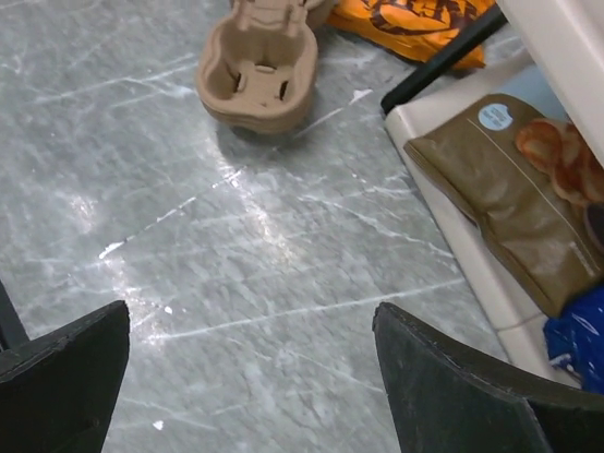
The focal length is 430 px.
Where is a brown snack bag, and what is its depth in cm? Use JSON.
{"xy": [495, 157], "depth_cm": 35.9}
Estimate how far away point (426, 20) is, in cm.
41.2
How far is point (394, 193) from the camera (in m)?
0.425
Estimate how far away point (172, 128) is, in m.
0.454
